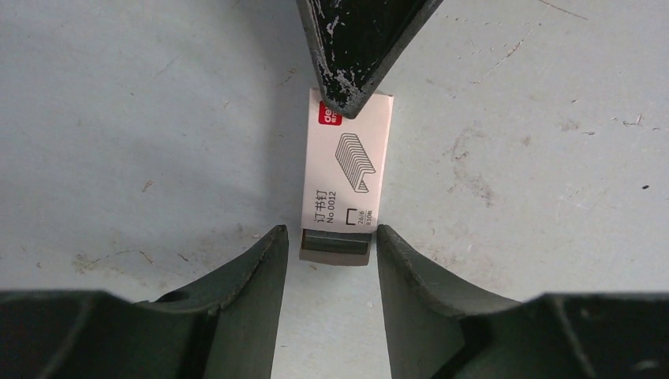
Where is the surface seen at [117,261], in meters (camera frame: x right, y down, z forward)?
(-0.107, 0.035, 0.164)

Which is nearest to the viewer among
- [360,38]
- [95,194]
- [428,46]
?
[360,38]

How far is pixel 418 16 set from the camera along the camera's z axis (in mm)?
94

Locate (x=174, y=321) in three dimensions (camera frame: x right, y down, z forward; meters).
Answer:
(-0.022, 0.018, 0.046)

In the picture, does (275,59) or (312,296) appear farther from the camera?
(312,296)

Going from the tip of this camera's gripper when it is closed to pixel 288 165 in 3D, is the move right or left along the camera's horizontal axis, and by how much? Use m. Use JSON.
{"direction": "left", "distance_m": 0.018}

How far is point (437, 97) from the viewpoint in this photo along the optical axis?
0.135 meters

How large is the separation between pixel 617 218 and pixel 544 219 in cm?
3.0

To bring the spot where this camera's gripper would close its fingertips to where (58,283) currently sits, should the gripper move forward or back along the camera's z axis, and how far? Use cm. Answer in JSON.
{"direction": "forward", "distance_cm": 2.0}

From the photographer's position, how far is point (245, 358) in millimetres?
80

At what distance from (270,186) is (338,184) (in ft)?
0.114

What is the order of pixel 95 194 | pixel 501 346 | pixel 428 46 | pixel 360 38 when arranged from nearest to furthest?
pixel 501 346 < pixel 360 38 < pixel 428 46 < pixel 95 194

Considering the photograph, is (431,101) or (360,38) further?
(431,101)

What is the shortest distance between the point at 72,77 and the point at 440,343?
17.1 centimetres

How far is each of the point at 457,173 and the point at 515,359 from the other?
0.109 m

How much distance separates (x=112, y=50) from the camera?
0.138 meters

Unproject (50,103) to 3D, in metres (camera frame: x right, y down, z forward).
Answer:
(-0.124, -0.037, 0.145)

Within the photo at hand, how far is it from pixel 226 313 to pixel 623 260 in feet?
0.561

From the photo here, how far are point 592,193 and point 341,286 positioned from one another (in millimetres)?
116

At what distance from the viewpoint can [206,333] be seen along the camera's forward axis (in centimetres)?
5.6

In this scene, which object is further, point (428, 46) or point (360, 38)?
point (428, 46)

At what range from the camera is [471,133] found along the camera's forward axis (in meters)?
0.139

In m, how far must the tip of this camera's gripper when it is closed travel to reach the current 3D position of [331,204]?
0.020

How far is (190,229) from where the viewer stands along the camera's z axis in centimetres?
15.7

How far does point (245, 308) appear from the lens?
0.080m

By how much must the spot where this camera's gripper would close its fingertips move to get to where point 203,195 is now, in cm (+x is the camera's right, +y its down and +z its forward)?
(-5.7, -1.5, 0.3)

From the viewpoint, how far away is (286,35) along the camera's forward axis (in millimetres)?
132
